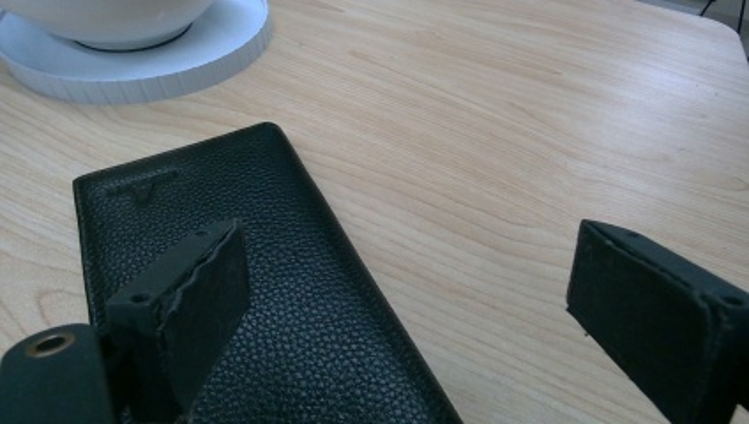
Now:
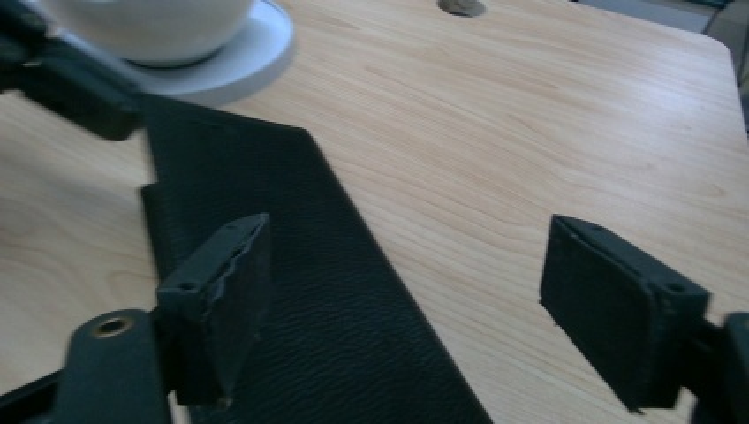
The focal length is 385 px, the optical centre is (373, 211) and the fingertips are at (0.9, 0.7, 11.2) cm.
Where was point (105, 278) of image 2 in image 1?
[33, 297]
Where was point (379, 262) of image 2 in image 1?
[360, 272]
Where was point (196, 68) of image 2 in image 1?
[157, 51]
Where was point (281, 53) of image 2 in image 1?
[256, 37]
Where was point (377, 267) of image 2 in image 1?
[357, 279]
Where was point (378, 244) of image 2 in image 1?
[359, 252]
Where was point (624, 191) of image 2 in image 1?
[641, 186]
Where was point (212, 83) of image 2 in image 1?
[175, 69]
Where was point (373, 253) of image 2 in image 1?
[353, 262]
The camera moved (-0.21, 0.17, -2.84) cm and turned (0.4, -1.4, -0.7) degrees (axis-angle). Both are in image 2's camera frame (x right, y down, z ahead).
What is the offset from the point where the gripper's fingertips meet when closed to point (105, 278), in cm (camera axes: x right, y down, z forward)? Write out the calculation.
Same point in image 1: (33, 297)
Lens distortion: small
With the camera's turn undone = (33, 297) rotated by (-0.4, 1.4, 0.7) degrees = (48, 294)
Shift in x = 48 - 105 = -57 px
Pixels from centre = 48 - 373 = -325 px
Depth = (focal length * move right - pixels from centre * move ahead) / shift = (385 * (-0.21) - (-325) * (-2.84)) / (-57) = (-80.85 - 923) / (-57) = -1003.85 / (-57) = 17.6 cm
Right of the camera = (x - centre x) * depth / focal length = (105 - 373) * 17.6 / 385 = -12.3 cm
Down from the camera = (y - centre y) * depth / focal length = (278 - 211) * 17.6 / 385 = 3.1 cm
From the fingertips = (right, down, depth) - fingertips = (-12.3, 3.1, 17.6) - (0.9, 0.7, 11.2) = (-13.2, 2.4, 6.4) cm
Between the fingers? no
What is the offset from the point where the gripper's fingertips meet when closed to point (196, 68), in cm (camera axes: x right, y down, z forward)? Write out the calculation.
Same point in image 1: (157, 51)
Lens distortion: small
With the camera's turn undone = (157, 51) rotated by (-0.4, 1.4, 0.7) degrees = (172, 54)
Shift in x = 172 - 196 = -24 px
Pixels from centre = 172 - 373 = -201 px
Depth = (focal length * move right - pixels from centre * move ahead) / shift = (385 * (-0.21) - (-201) * (-2.84)) / (-24) = (-80.85 - 570.84) / (-24) = -651.69 / (-24) = 27.2 cm
Right of the camera = (x - centre x) * depth / focal length = (196 - 373) * 27.2 / 385 = -12.5 cm
Down from the camera = (y - centre y) * depth / focal length = (68 - 211) * 27.2 / 385 = -10.1 cm
From the fingertips = (right, down, depth) - fingertips = (-12.5, -10.1, 27.2) - (0.9, 0.7, 11.2) = (-13.4, -10.8, 16.0) cm
Between the fingers? no
